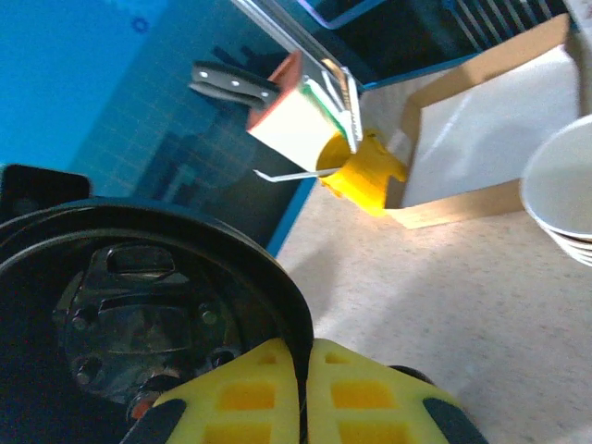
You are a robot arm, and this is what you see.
Estimate how far from the lens the point at [499, 62] is. [centimetres]

about 46.3 cm

Is the point at [201, 106] further away from the camera than the point at [165, 227]?

yes

Of the point at [482, 274] and the point at [234, 252], which sits deeper in the scene?

the point at [482, 274]

Please determine how far apart the point at [499, 62] and the point at [165, 227] are. [centimetres]

about 52.9 cm

Range to the point at [289, 73], in centimetres?

about 56.9 cm

If I'm looking through this camera, how far away is the point at [148, 30], in centimetres?

about 65.2 cm

How far is the point at [482, 274] located from the point at [148, 30], in centimetres?

about 67.6 cm

